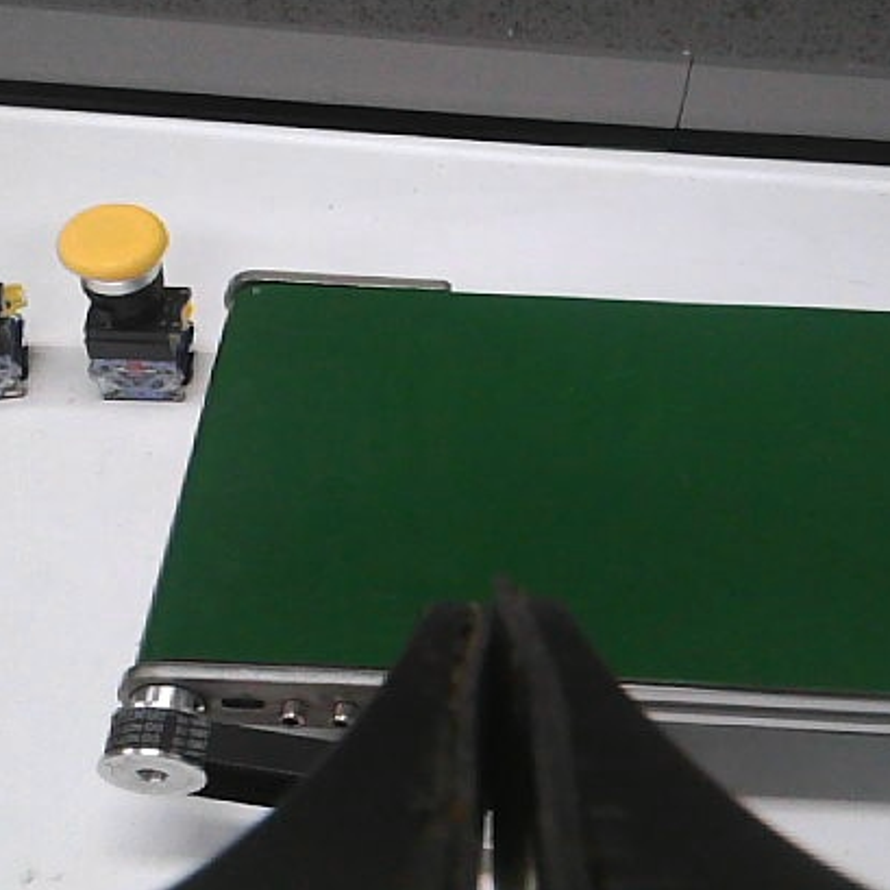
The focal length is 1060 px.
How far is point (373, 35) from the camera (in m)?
0.514
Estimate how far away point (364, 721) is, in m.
0.089
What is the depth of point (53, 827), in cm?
32.3
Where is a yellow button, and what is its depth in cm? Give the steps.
Location: (114, 244)
Opposite edges: (59, 242), (166, 242)
Apparent span = 166 − 59 = 107 px
True span ≈ 3.7 cm
Depth = focal length × true span ÷ apparent span = 1060 × 3.7 ÷ 107 = 36.7 cm
